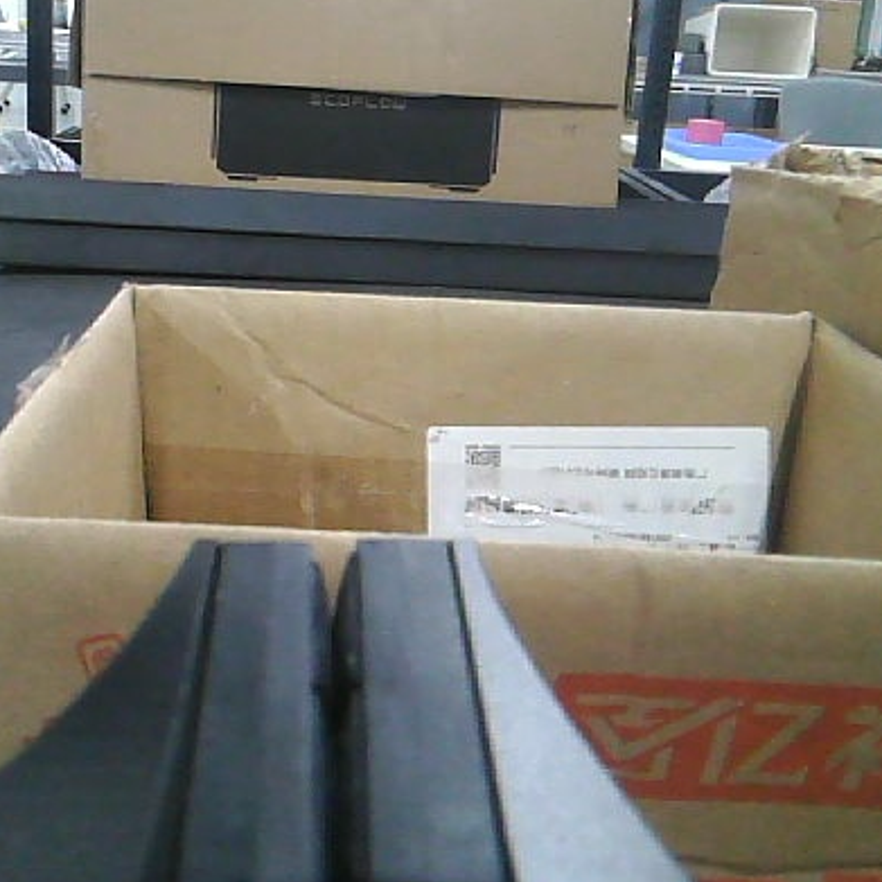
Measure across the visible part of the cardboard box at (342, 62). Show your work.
True size ≈ 48.2 cm
Endpoints: (85, 47), (628, 79)
Apparent size = √((628 − 85)² + (79 − 47)²) = 544 px
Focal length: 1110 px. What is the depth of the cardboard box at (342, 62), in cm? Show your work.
Depth = focal length × true size ÷ apparent size = 1110 × 48.2 ÷ 544 = 98.3 cm
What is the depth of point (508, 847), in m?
0.064
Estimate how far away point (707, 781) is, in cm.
23.7
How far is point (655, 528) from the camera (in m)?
0.350
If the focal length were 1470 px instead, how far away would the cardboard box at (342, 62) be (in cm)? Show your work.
Depth = focal length × true size ÷ apparent size = 1470 × 48.2 ÷ 544 = 130.2 cm
